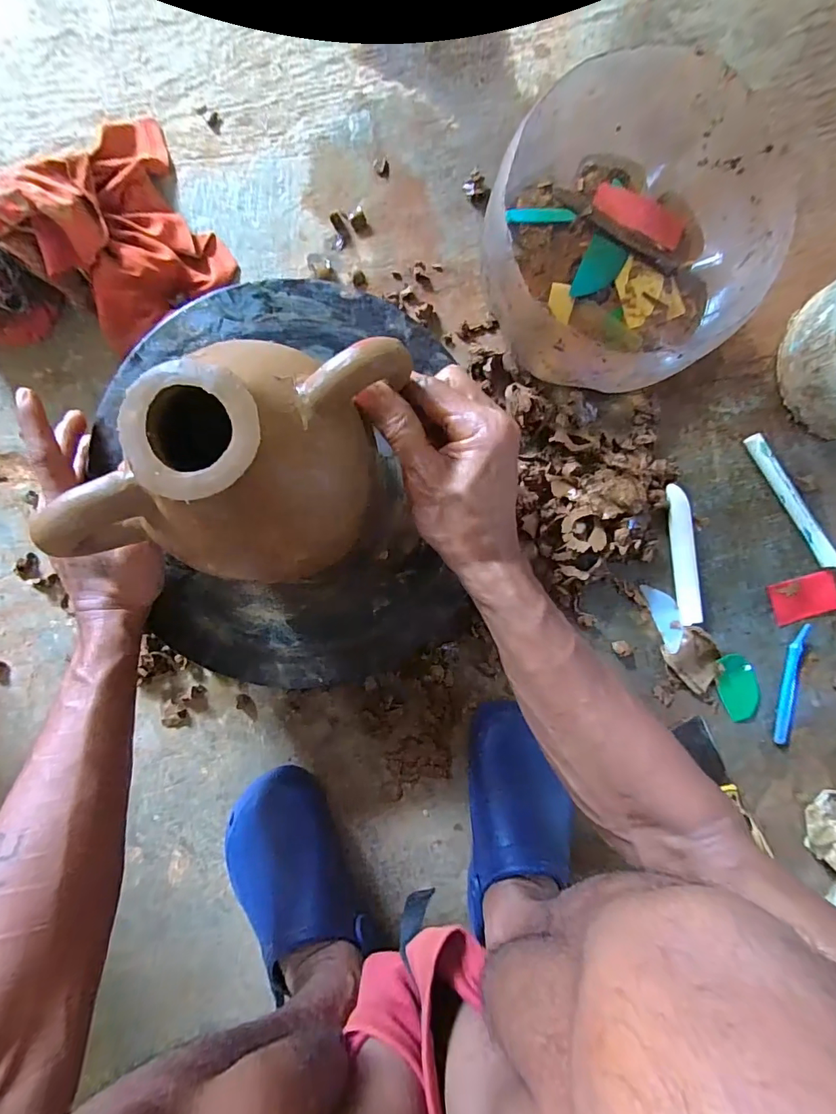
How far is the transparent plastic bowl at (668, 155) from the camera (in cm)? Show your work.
Edge pixels: (639, 46), (639, 388)
True span parallel to the image plane ≈ 31.6 cm
Span in pixels = 388 − 46 = 342 px
Focal length ≈ 460 px
Depth = focal length × true span ÷ span in pixels = 460 × 31.6 ÷ 342 = 42.5 cm
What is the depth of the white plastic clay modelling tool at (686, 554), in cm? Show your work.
Edge pixels: (676, 484), (691, 626)
True span parallel to the image plane ≈ 15.3 cm
Span in pixels = √((691 − 676)² + (626 − 484)²) = 143 px
Depth = focal length × true span ÷ span in pixels = 460 × 15.3 ÷ 143 = 49.2 cm
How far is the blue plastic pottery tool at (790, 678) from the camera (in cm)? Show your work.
Edge pixels: (803, 624), (780, 747)
True span parallel to the image plane ≈ 13.8 cm
Span in pixels = √((803 − 780)² + (747 − 624)²) = 125 px
Depth = focal length × true span ÷ span in pixels = 460 × 13.8 ÷ 125 = 50.8 cm
